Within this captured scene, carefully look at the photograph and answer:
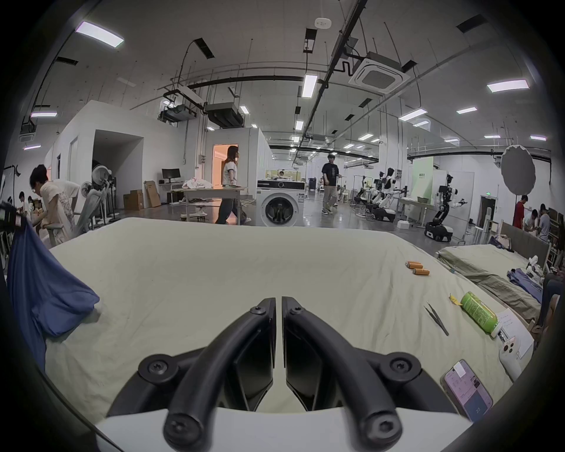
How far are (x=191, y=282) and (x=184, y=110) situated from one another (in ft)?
21.51

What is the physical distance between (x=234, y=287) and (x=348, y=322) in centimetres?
28.8

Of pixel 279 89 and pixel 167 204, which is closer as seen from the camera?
pixel 167 204

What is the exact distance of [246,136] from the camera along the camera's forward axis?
20.397ft

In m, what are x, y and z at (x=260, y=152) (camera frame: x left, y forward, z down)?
(0.957, 6.892, -3.244)

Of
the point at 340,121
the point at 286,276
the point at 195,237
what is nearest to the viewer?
the point at 286,276

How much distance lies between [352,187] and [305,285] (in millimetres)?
8169

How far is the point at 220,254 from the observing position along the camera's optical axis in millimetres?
586

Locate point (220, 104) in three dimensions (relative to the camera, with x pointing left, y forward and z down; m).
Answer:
(2.160, 4.544, -4.223)

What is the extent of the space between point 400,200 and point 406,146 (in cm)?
332.0

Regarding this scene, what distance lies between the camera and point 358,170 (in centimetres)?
750.0

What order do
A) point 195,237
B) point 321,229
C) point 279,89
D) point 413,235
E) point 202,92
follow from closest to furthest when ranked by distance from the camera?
point 195,237 < point 321,229 < point 413,235 < point 202,92 < point 279,89

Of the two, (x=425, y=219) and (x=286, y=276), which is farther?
(x=425, y=219)

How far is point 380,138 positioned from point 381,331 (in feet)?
26.22

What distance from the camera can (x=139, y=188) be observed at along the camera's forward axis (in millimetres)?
3979

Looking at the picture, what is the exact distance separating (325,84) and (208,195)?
4.16 meters

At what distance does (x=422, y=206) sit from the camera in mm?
3629

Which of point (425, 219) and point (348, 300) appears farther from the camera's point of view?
point (425, 219)

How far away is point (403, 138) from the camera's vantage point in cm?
523.2

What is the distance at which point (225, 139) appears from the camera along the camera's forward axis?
625.2cm

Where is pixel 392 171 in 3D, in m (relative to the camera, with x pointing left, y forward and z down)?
(-3.164, 4.002, -1.598)

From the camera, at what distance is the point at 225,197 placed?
6.614 feet

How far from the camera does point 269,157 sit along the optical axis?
26.199 ft
